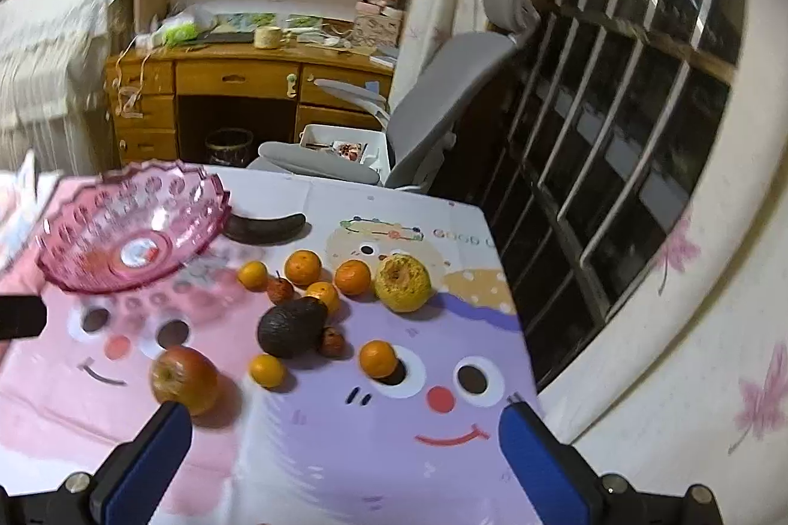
the dark avocado at (289, 329) real-world length: 78 mm
width of the dark avocado at (289, 329): 55 mm
Distance (the dark avocado at (289, 329), the red apple at (182, 375)): 114 mm
